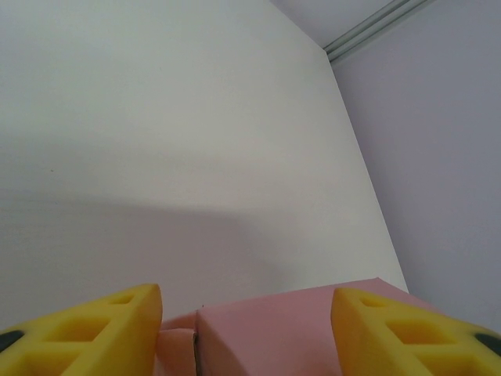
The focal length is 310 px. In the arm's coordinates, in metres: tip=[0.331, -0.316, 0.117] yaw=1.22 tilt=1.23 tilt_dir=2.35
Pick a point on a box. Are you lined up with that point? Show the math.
Box: at (274, 334)
Going straight down, the gripper lands at: (227, 306)
Gap right in the picture ≈ 0.012 m
Gap up in the picture ≈ -0.007 m
Picture right, in the arm's axes = (cos(yaw), sin(yaw)) = (cos(1.22), sin(1.22)) = (0.344, 0.939)
Picture up, in the arm's axes = (-sin(yaw), cos(yaw)) = (-0.939, 0.344)
Move = gap right × picture right + gap up × picture up = 0.012 × (0.344, 0.939) + (-0.007) × (-0.939, 0.344) = (0.011, 0.009) m
Goal = tip + move = (0.331, -0.316) + (0.011, 0.009) = (0.342, -0.307) m
Distance to move = √(0.011² + 0.009²) = 0.014 m
Lined up (within 0.02 m)? 0.014 < 0.02, so yes
